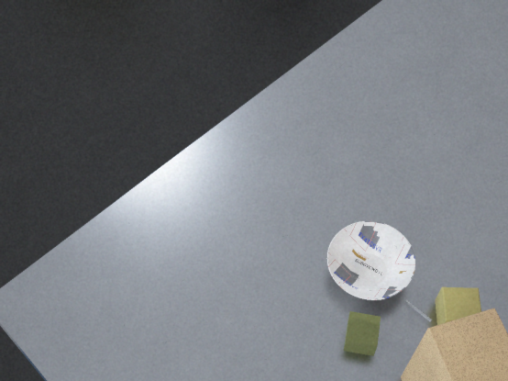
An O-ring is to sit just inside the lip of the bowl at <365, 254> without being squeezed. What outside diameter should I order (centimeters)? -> 10.1 cm
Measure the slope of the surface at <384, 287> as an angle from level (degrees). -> 44°
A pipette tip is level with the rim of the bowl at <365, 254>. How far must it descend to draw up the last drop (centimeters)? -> 2.9 cm
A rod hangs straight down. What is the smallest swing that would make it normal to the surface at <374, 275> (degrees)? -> 0°
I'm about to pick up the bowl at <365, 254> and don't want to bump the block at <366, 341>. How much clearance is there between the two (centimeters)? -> 1.8 cm
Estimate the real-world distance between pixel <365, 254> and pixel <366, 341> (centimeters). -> 12.5 cm
